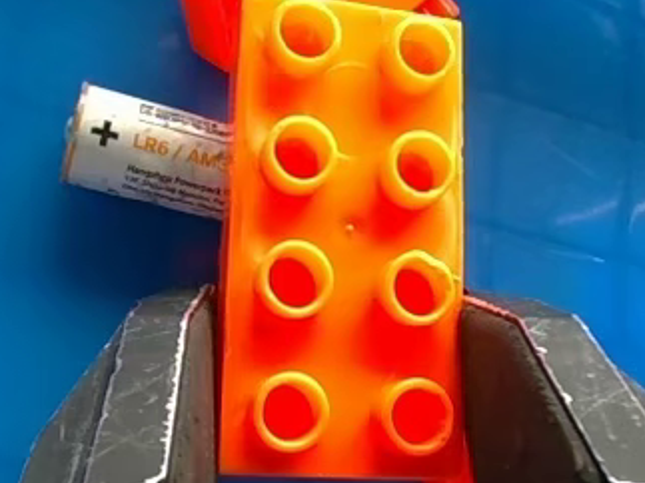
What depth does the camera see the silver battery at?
Roughly 11.0cm.

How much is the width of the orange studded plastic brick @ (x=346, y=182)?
Roughly 2.9cm.

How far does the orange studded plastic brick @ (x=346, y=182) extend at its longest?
Roughly 5.8cm.

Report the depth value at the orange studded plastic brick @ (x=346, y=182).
Roughly 9.5cm.

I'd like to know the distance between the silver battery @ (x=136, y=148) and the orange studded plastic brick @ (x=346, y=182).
Roughly 3.2cm.

